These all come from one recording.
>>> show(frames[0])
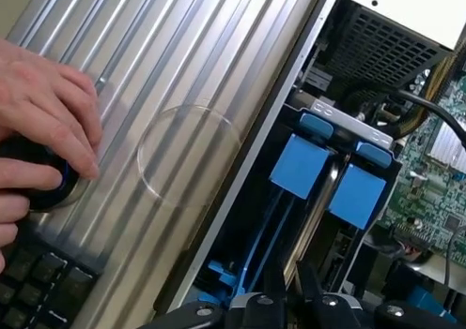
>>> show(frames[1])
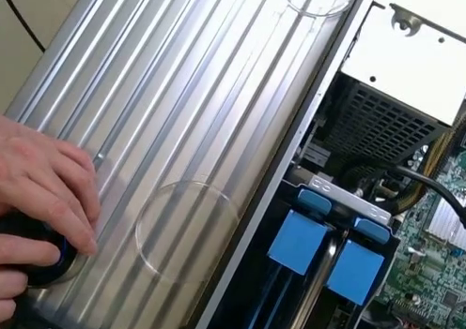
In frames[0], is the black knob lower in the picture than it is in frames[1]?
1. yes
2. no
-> 2
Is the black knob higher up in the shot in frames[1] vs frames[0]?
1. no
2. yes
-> 1
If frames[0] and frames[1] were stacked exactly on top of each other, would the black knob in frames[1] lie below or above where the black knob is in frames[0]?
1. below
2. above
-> 1
